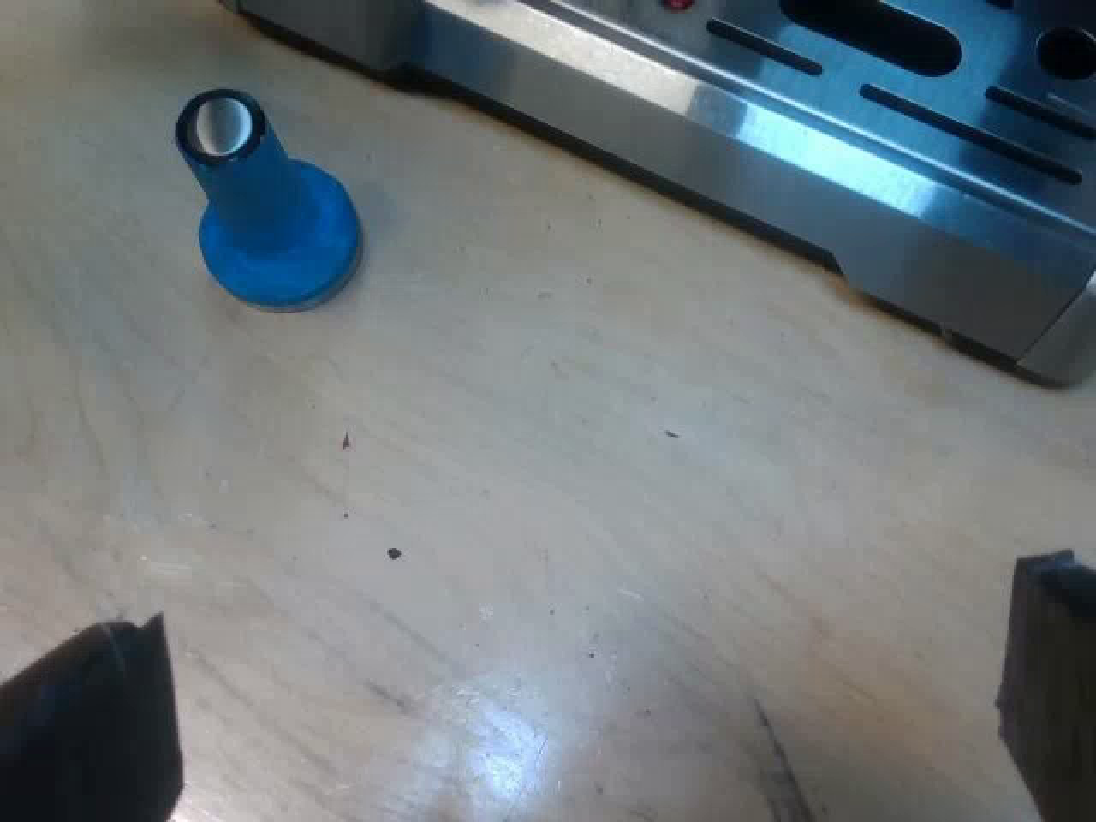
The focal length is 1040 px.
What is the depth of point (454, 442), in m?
0.33
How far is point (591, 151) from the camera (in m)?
0.36
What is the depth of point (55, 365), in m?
0.34
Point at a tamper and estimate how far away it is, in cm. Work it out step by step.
Pixel: (268, 206)
Edges: (175, 130), (337, 290)
Size in the image = √((337 - 175)² + (290 - 130)²) = 228 px
True size ≈ 7.2 cm
Distance from the camera = focal length · true size / size in the image = 1040 · 7.2 / 228 = 32.8 cm
